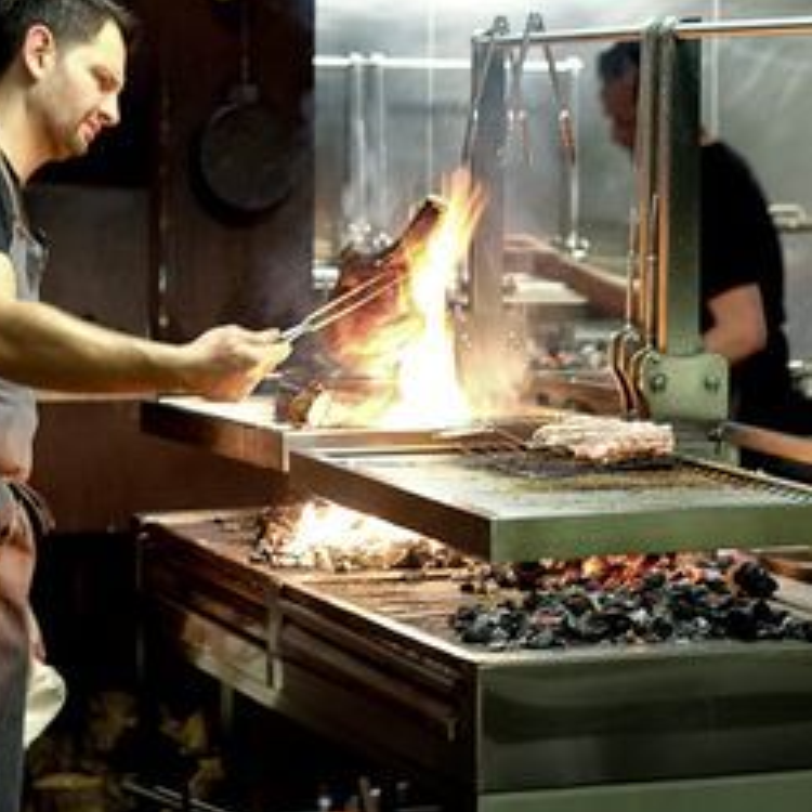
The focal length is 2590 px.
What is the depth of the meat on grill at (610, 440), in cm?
429.3
